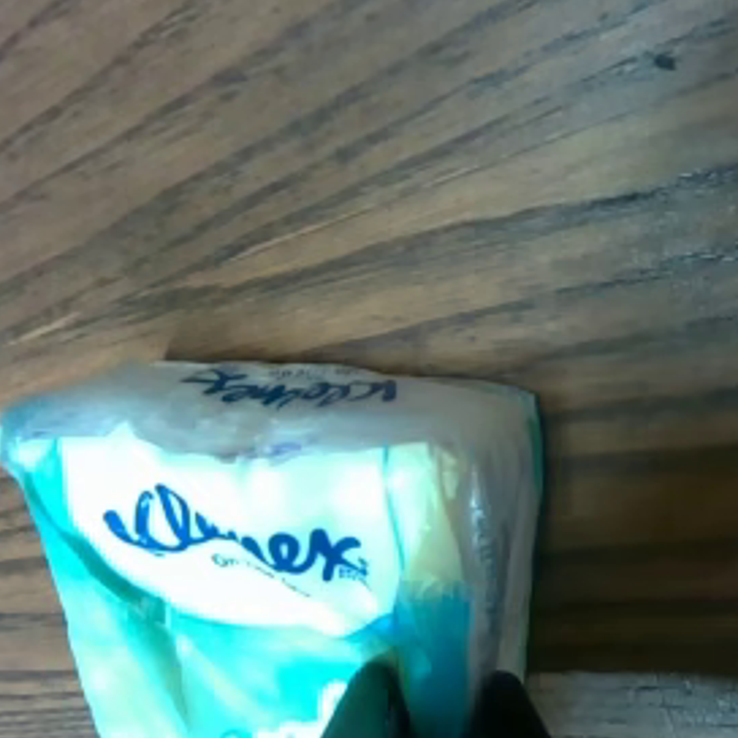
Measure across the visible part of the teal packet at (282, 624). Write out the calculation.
Real size ≈ 5.2 cm
Opposite edges: (69, 624), (525, 624)
Apparent size = 525 - 69 = 456 px
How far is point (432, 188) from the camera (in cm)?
9.1
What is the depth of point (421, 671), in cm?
8.2
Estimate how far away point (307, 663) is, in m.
0.089
